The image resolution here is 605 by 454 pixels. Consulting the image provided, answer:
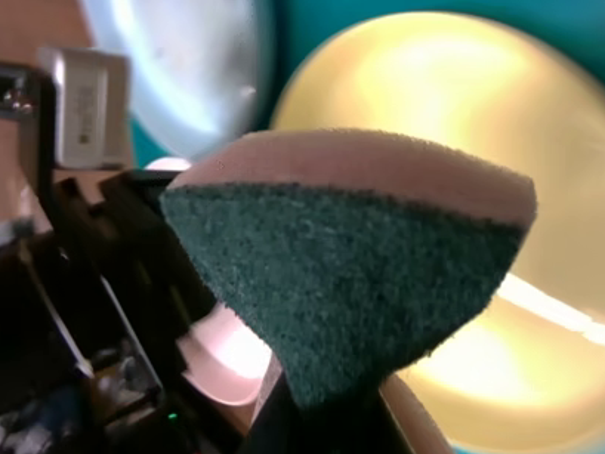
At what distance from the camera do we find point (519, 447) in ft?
0.647

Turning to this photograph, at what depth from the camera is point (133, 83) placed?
374mm

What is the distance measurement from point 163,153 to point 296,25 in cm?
18.6

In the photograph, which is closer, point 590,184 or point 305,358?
point 305,358

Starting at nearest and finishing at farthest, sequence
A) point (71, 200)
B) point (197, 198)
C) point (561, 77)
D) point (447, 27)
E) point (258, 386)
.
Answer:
point (197, 198)
point (561, 77)
point (447, 27)
point (71, 200)
point (258, 386)

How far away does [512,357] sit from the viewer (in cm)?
19.8

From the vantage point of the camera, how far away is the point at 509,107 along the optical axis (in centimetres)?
16.4

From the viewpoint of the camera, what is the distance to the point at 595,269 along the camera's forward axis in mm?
161

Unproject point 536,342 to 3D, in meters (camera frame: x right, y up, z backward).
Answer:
(0.093, -0.046, -0.187)

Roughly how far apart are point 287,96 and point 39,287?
0.437 ft

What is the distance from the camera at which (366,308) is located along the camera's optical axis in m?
0.071

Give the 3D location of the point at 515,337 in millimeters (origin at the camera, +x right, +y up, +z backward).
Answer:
(88, -46, -194)

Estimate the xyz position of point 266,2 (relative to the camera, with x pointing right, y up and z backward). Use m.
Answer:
(-0.017, 0.111, -0.235)

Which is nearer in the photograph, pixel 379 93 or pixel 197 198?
pixel 197 198

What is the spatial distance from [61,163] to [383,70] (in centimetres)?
12.7

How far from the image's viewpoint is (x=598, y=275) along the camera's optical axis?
6.32 inches

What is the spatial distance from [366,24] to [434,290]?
147mm

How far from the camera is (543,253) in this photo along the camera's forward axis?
17.3 cm

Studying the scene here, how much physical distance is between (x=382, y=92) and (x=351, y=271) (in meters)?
0.150

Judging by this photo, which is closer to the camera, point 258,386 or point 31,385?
point 31,385

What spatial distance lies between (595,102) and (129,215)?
167mm

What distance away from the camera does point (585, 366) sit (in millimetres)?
174

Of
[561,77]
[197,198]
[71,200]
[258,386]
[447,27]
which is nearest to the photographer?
[197,198]
